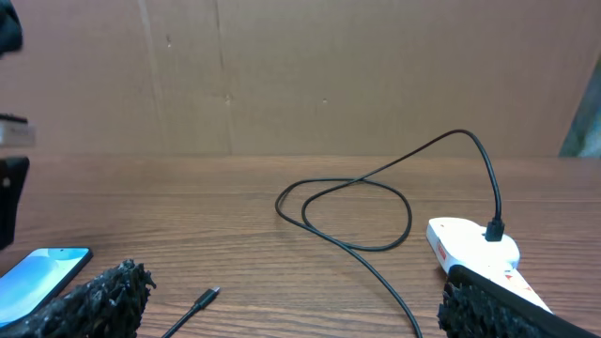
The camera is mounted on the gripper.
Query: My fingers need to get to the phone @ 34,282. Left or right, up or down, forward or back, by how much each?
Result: Left: 285 millimetres; down: 176 millimetres; forward: 171 millimetres.
